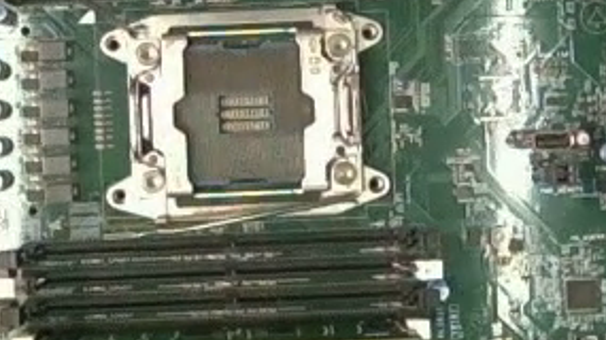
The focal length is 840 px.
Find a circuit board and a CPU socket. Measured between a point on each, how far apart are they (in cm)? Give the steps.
Circuit board: pixel (487, 77), depth ~ 31.0 cm
CPU socket: pixel (247, 96), depth ~ 30.8 cm
Offset across the image ~ 8.9 cm
Depth offset = 31.0 - 30.8 = 0.2 cm
Total distance = sqrt(offset across the image**2 + depth offset**2) = sqrt(8.9**2 + 0.2**2) = 8.9 cm
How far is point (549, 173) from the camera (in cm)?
30.9
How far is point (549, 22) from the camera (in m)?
0.311
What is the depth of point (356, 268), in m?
0.306
